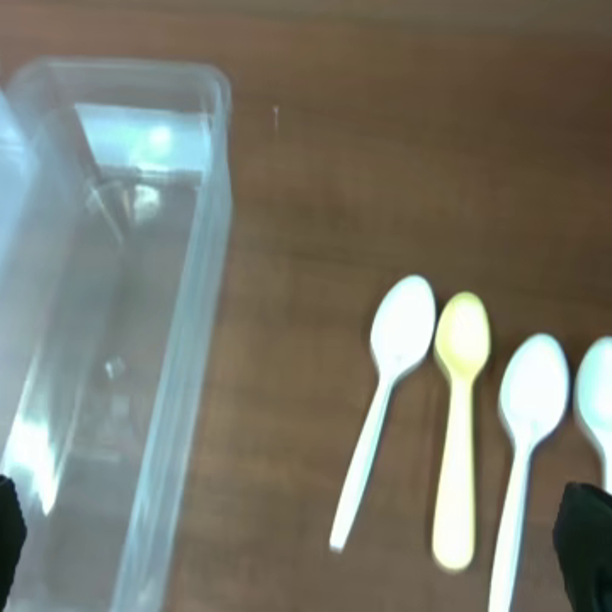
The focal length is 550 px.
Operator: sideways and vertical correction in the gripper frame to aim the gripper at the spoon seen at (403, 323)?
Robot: Move the gripper 72 mm right and 85 mm down.
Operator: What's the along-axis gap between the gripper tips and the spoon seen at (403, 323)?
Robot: 241 mm or so.
